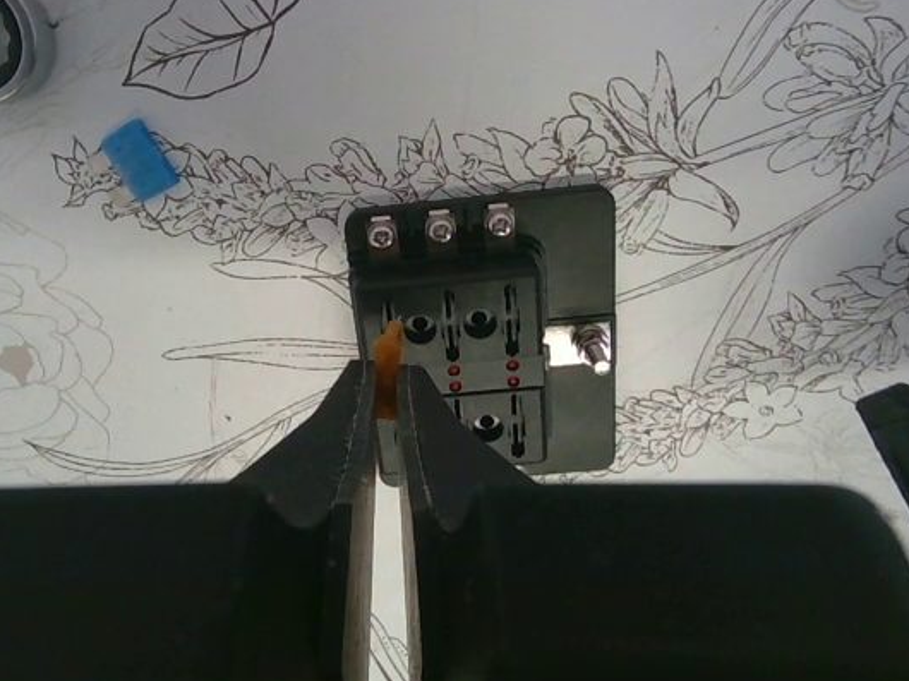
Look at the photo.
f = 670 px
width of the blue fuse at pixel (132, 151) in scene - 0.013 meters
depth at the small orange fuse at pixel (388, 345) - 0.149 meters
